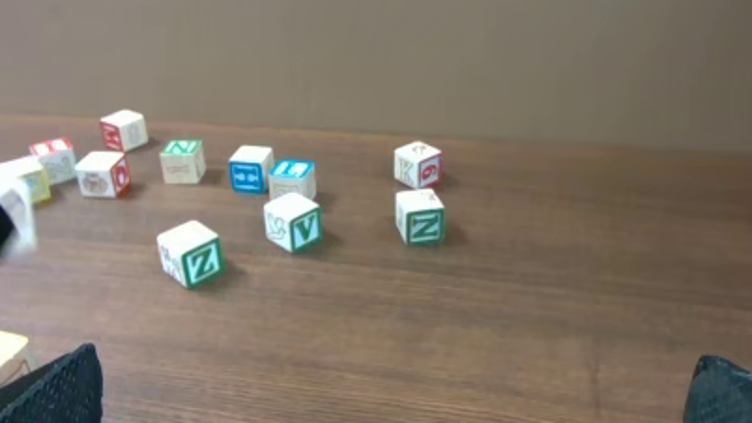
* **nearer to end effector the top block at [419, 160] vs the pale cube at [189, 244]:** The pale cube
